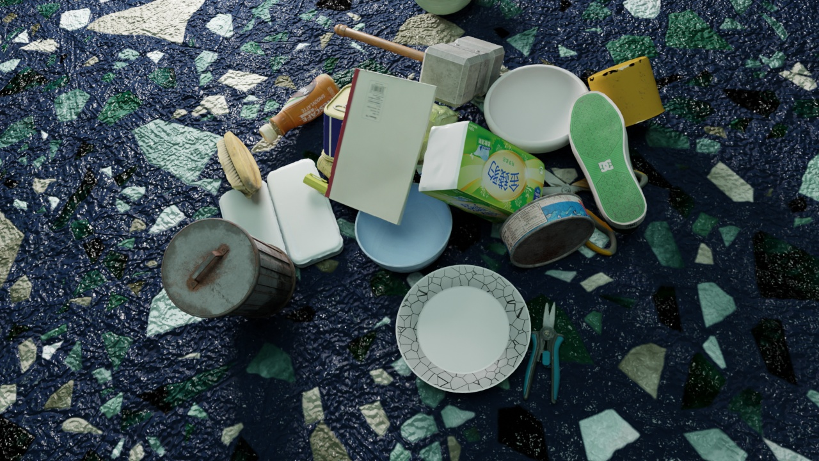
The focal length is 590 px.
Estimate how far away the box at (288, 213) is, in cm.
100.4
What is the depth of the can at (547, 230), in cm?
85.8
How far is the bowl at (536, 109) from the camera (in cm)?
100.2
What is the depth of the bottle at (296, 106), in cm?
109.7
